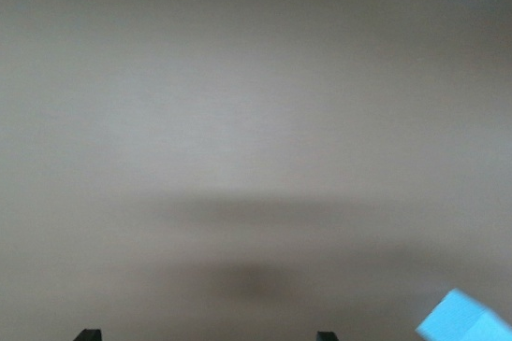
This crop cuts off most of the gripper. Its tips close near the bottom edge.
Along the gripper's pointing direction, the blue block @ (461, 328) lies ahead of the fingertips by 20.0 centimeters.
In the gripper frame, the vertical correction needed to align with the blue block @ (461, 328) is 8.7 centimeters down.
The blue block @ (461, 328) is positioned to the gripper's right.
